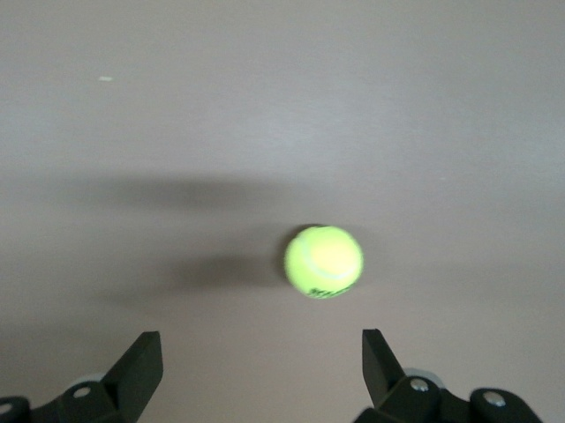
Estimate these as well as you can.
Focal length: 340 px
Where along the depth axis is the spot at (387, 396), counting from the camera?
0.103 m

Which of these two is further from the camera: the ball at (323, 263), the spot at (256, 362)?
the spot at (256, 362)

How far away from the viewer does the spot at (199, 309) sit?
0.349 m

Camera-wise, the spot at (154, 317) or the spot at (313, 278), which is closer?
the spot at (313, 278)

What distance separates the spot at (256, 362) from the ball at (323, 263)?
0.148 m

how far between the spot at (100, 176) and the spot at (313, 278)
0.221 m

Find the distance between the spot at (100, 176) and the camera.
0.322 m

